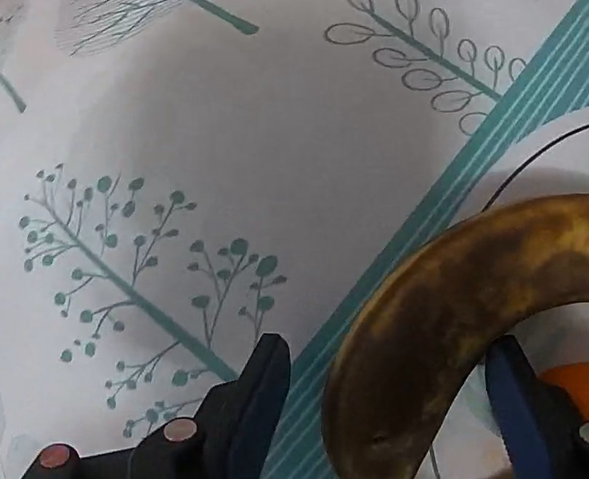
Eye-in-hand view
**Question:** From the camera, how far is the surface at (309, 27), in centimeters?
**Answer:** About 15.3 cm

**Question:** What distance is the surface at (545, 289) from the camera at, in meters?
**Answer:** About 0.099 m

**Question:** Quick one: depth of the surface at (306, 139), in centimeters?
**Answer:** About 14.6 cm

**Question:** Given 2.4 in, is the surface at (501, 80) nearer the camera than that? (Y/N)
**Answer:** N

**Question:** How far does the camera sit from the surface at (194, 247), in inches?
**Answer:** About 5.8 in

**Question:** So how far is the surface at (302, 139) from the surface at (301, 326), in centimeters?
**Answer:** About 6.0 cm

